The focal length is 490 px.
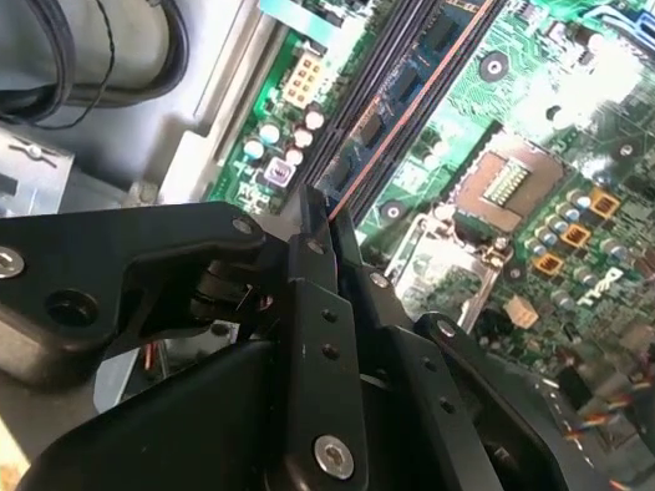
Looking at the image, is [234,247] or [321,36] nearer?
[234,247]

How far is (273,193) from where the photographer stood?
0.225m

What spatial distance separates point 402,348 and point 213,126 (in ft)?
0.514

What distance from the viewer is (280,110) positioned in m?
0.205

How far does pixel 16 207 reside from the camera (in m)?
0.177

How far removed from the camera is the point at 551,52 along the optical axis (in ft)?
0.661

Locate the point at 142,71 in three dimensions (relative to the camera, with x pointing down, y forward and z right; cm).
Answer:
(-7.6, 20.9, -8.1)

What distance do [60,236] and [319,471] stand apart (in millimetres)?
54

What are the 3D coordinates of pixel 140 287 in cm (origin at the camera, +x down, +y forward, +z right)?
(0.8, 8.8, -3.4)

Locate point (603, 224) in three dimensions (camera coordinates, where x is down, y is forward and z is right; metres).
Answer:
(-0.010, 0.245, 0.133)

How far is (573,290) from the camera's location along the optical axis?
0.265 meters

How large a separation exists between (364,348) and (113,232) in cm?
5.5

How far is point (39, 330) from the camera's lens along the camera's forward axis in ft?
0.200

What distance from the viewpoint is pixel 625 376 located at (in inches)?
10.34

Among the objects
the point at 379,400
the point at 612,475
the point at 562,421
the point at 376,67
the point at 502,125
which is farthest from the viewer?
the point at 562,421

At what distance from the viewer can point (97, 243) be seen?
3.16 inches

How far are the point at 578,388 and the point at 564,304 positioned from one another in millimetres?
56

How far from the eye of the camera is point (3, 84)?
0.205 meters

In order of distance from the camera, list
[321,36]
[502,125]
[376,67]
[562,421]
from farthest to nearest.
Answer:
1. [562,421]
2. [502,125]
3. [376,67]
4. [321,36]

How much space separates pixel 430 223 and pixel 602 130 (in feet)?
0.275

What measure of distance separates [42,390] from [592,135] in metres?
0.231

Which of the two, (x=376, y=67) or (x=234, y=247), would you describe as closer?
(x=234, y=247)

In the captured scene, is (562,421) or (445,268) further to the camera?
(562,421)
